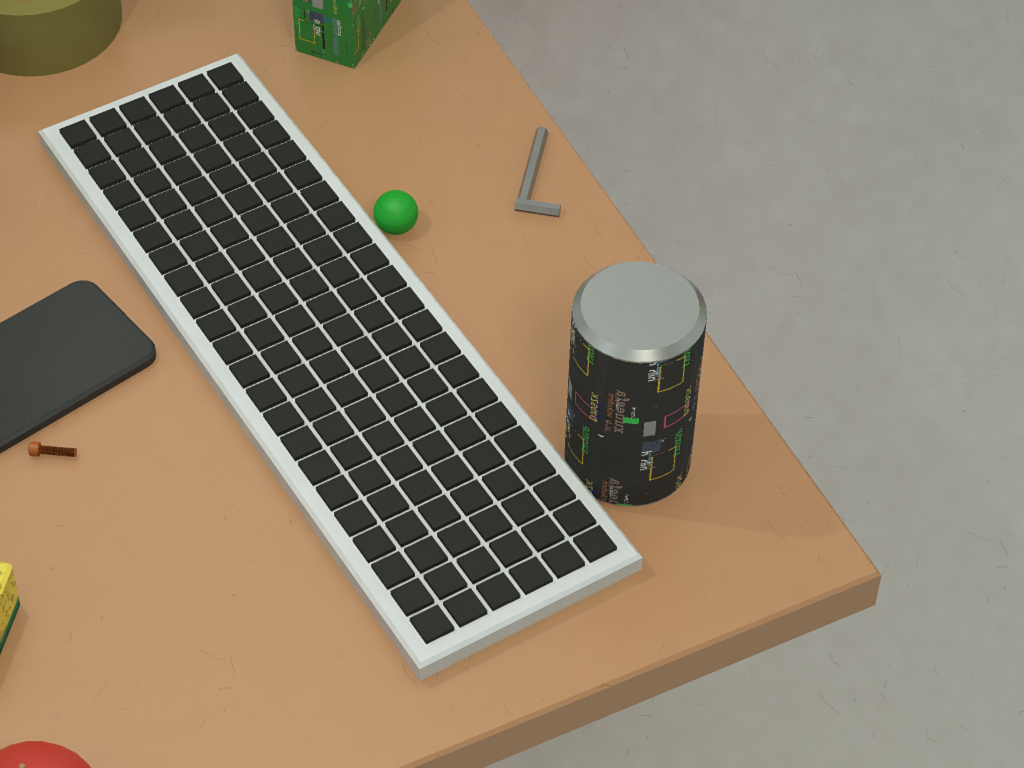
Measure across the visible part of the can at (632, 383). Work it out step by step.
Physical size ≈ 6.5 cm
Edges: (568, 377), (698, 390)
Apparent size = √((698 − 568)² + (390 − 377)²) = 131 px
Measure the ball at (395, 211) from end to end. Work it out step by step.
Physical size ≈ 2.4 cm
Edges: (395, 190), (395, 234)
Apparent size = 234 − 190 = 44 px
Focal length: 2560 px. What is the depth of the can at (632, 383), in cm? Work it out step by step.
Distance from the camera = focal length × physical size / apparent size = 2560 × 6.5 / 131 = 127.0 cm
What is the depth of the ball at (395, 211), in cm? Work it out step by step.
Distance from the camera = focal length × physical size / apparent size = 2560 × 2.4 / 44 = 139.6 cm
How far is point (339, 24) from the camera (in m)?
1.509
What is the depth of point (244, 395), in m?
1.348
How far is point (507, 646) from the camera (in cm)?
126.5
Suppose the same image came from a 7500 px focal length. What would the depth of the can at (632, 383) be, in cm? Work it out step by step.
Distance from the camera = focal length × physical size / apparent size = 7500 × 6.5 / 131 = 372.1 cm
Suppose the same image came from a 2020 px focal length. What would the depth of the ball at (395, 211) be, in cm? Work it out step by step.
Distance from the camera = focal length × physical size / apparent size = 2020 × 2.4 / 44 = 110.2 cm
